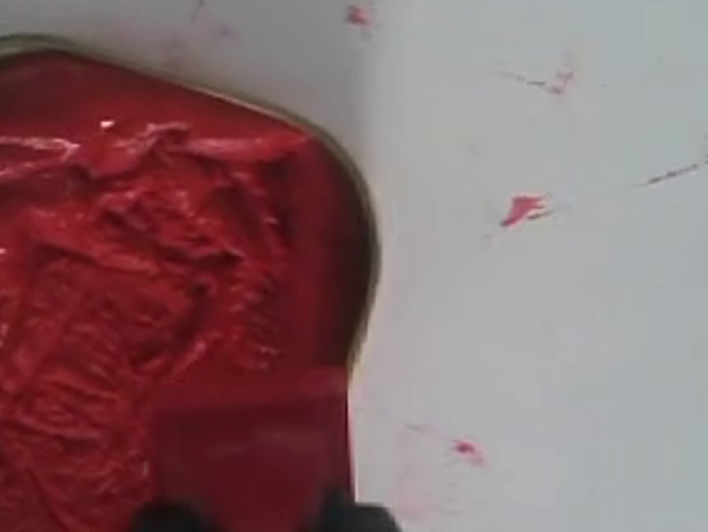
<question>What depth would a depth sensor at the camera report for the surface at (443, 481)?</question>
<answer>about 222mm</answer>
<question>Please verify whether the lens is less than 150mm from the surface at (510, 389). Answer yes or no.</question>
<answer>no</answer>
<question>How much distance separates the camera from the surface at (403, 142)?</question>
<answer>about 222mm</answer>
<question>Give the depth of the surface at (289, 75) relative to the camera.</question>
<answer>about 220mm</answer>
<question>What's the as-the-crow-flies distance from the surface at (510, 389) to the surface at (113, 23)?</question>
<answer>about 97mm</answer>
<question>Estimate how far from the lens the surface at (642, 75) is.</question>
<answer>about 224mm</answer>
<question>Give the depth of the surface at (113, 23) relative to the camera.</question>
<answer>about 217mm</answer>
<question>Estimate depth: the surface at (85, 284).</question>
<answer>about 214mm</answer>
